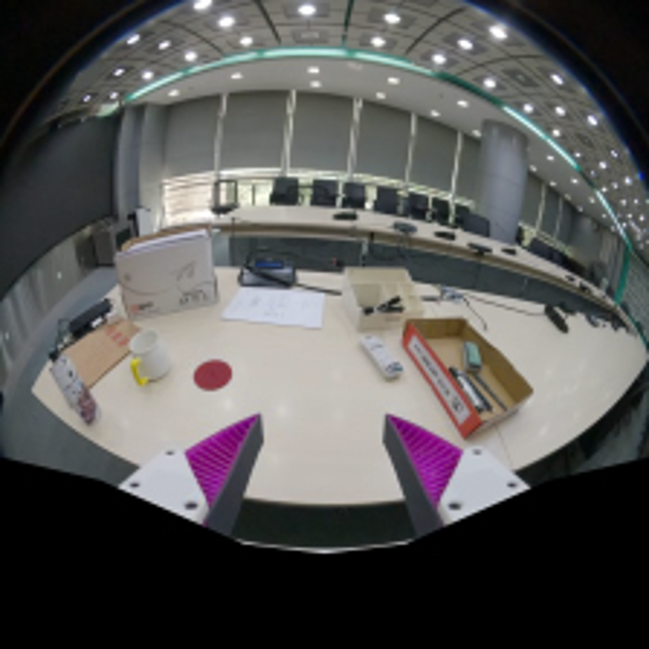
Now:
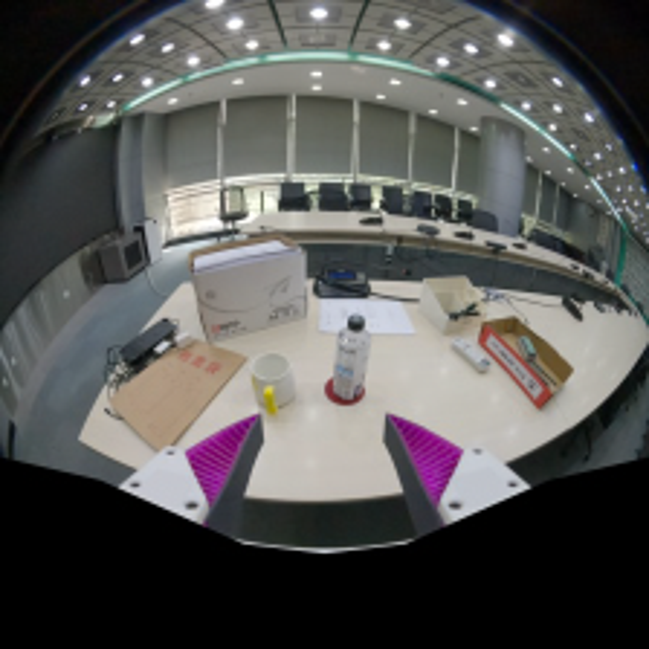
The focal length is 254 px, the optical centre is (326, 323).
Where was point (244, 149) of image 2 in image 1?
[241, 142]
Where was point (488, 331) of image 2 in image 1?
[411, 331]
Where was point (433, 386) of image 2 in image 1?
[311, 386]
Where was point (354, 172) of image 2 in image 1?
[350, 170]
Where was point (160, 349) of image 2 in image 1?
[95, 323]
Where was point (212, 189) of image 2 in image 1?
[208, 181]
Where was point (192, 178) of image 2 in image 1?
[189, 169]
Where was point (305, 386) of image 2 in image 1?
[181, 366]
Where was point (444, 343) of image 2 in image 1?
[353, 340]
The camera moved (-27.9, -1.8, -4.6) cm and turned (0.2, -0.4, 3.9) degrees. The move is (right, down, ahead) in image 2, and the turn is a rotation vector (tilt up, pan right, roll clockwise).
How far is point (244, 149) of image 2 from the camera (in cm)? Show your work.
Match in image 1: (241, 142)
Lens distortion: too large to triangulate
Depth: about 393.5 cm
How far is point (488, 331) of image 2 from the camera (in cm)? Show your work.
Match in image 1: (411, 331)
Lens distortion: too large to triangulate
Depth: about 67.0 cm
